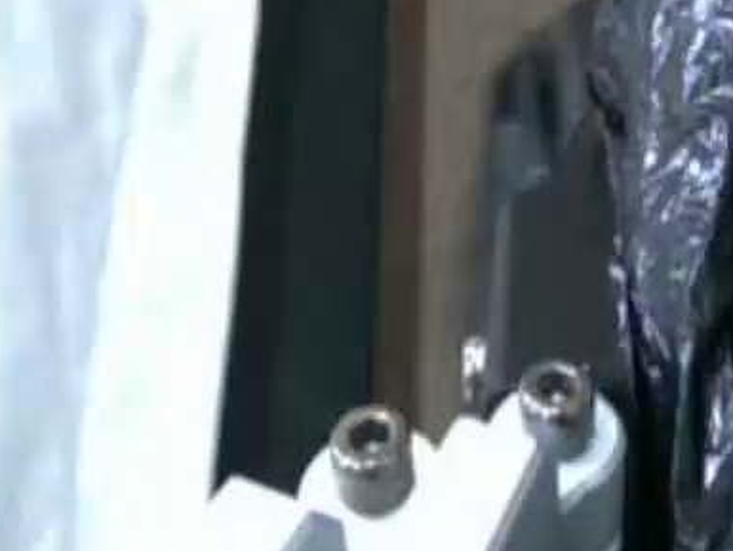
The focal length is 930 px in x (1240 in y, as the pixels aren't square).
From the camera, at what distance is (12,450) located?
23.3 centimetres

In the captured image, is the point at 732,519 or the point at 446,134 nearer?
the point at 732,519

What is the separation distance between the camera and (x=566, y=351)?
0.103 meters

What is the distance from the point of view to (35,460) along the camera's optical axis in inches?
9.42

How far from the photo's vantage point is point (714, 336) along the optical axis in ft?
0.346

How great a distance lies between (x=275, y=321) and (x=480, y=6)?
0.438 m

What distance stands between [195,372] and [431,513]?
20.8cm

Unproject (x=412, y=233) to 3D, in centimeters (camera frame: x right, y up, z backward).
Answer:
(3.5, 2.4, -69.9)

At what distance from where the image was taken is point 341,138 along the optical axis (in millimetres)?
408

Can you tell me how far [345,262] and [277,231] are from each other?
0.129 feet

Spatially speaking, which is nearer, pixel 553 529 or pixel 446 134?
pixel 553 529

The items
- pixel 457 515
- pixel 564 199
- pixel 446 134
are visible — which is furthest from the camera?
pixel 446 134

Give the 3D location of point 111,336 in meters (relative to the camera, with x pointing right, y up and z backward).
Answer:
(-0.067, -0.012, -0.272)

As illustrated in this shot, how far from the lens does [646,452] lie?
10.5 centimetres

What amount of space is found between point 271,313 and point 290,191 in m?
0.041

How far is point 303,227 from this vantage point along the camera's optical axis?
377 millimetres

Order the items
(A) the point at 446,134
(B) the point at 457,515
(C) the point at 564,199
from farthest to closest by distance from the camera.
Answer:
1. (A) the point at 446,134
2. (C) the point at 564,199
3. (B) the point at 457,515

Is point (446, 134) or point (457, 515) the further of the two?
point (446, 134)

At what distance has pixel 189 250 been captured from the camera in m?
0.297

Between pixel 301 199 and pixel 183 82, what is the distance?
8.0 centimetres

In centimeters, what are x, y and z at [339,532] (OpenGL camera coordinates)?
(-0.2, -1.9, -9.6)

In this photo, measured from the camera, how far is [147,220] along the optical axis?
289 mm
